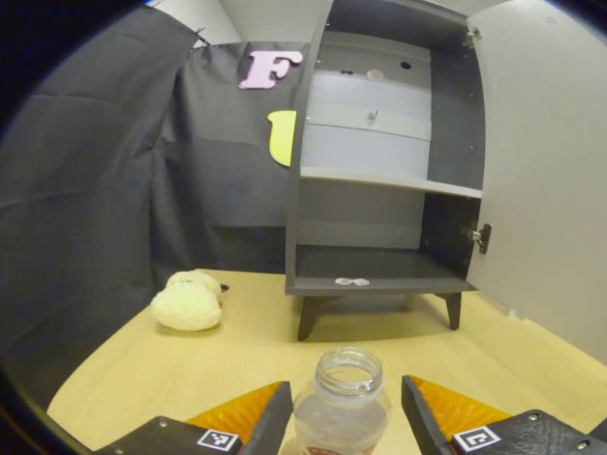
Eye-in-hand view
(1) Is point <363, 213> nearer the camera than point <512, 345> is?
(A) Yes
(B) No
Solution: (B)
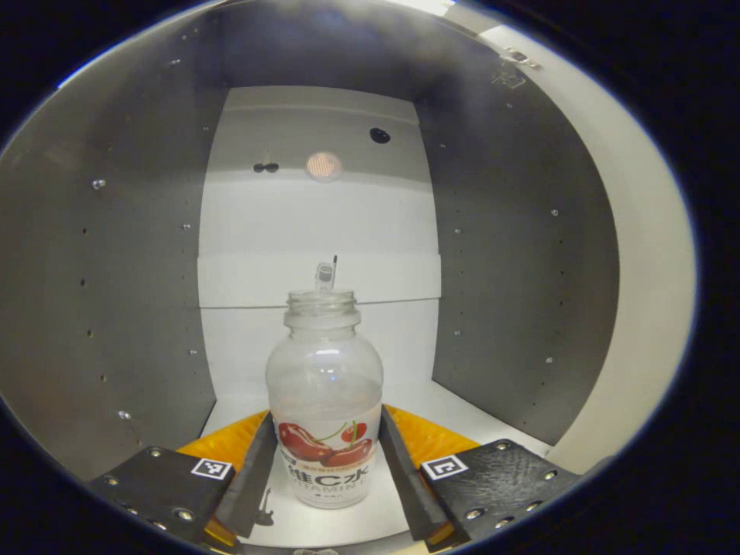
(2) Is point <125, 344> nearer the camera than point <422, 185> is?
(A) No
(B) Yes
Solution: (B)
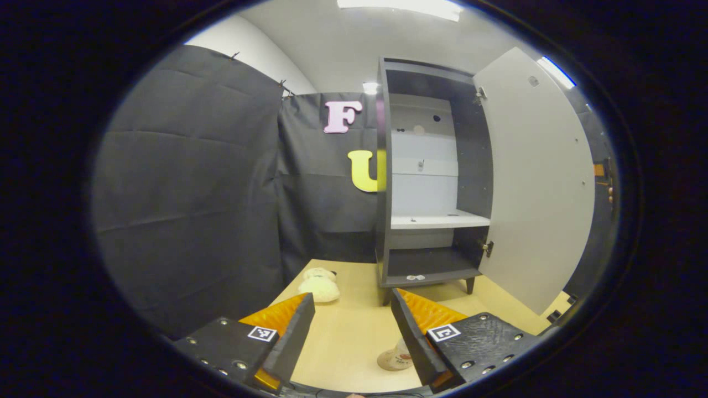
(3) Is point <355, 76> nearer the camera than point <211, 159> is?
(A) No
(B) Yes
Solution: (A)
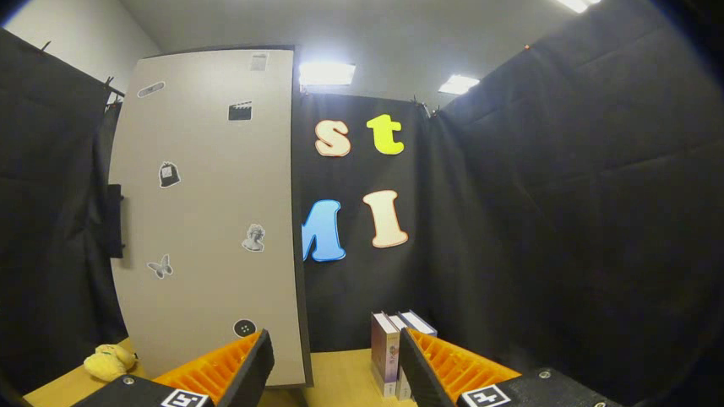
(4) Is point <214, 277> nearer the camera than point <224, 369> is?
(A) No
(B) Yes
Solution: (A)
